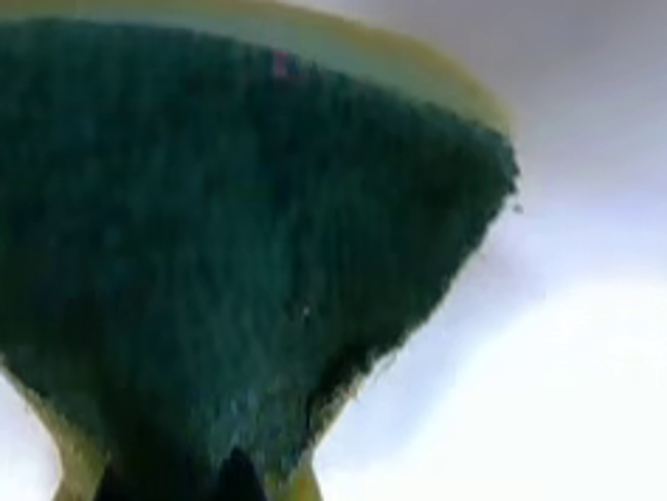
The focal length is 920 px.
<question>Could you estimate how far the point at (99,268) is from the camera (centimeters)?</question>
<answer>7.9 cm.</answer>
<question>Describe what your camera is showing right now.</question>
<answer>A dark green, rough-textured object with a yellowish layer along its edges fills much of the left and center of the view, and it looks like a scrubbing sponge. It narrows toward the bottom and has a slightly ragged edge on the right. Behind it is a blurry, pale background that is very bright at the lower right.</answer>
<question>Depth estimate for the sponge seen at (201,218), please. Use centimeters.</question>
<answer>8.0 cm.</answer>
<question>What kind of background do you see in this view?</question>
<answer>A blurry, plain whitish-grey background</answer>
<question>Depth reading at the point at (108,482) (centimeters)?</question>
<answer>8.4 cm.</answer>
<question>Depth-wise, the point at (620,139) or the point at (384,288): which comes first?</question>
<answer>The point at (384,288).</answer>
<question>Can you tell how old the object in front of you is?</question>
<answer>No, its age can't be told from the photo.</answer>
